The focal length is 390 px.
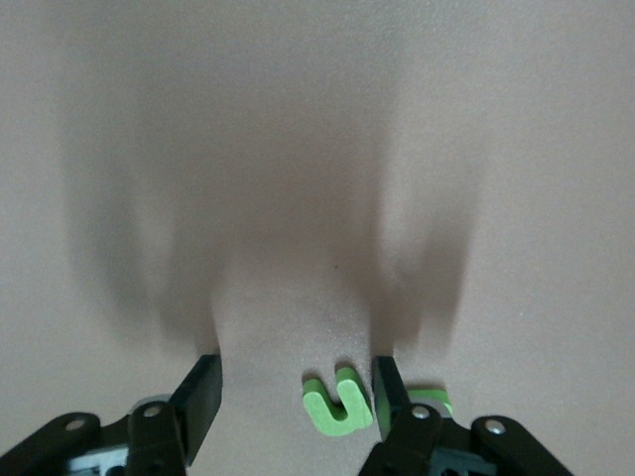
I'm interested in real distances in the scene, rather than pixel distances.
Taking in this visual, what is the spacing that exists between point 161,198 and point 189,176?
0.043 feet

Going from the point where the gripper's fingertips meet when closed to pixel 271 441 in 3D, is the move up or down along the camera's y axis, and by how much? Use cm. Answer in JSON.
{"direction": "down", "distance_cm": 2.1}

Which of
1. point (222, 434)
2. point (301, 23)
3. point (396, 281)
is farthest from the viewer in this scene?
point (222, 434)

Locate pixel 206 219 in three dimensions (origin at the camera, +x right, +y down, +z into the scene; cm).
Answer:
(-4.0, -0.8, 13.4)

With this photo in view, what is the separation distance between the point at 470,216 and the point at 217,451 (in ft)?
0.455

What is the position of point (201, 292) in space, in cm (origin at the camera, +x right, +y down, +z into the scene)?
(-4.4, 1.8, 14.2)

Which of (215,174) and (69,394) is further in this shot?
(69,394)

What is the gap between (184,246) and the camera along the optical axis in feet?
0.449

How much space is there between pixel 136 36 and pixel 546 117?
0.132 m

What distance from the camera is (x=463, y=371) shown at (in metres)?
0.147

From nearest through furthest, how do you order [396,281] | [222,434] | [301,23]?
[301,23] → [396,281] → [222,434]

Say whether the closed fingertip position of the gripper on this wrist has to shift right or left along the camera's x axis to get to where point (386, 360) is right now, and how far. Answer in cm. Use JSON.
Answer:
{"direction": "right", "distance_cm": 3.6}

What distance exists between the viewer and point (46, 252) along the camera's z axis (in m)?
0.139

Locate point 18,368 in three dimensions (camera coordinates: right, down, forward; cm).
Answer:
(-12.1, 5.1, 15.3)

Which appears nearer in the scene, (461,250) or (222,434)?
(461,250)

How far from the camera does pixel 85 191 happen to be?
13.3 cm

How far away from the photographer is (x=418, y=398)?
147mm

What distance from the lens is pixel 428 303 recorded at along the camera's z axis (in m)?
0.140

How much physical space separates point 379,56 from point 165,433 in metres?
0.124

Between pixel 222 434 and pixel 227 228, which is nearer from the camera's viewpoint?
pixel 227 228

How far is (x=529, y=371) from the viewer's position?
0.146 meters

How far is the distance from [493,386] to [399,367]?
0.038m

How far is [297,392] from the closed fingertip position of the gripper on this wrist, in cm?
1.3

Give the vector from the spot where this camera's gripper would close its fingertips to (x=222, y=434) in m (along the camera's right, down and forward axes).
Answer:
(-0.030, 0.018, -0.006)

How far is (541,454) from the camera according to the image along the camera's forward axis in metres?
0.093

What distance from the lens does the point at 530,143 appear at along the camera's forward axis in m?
0.124

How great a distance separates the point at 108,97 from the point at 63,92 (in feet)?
0.049
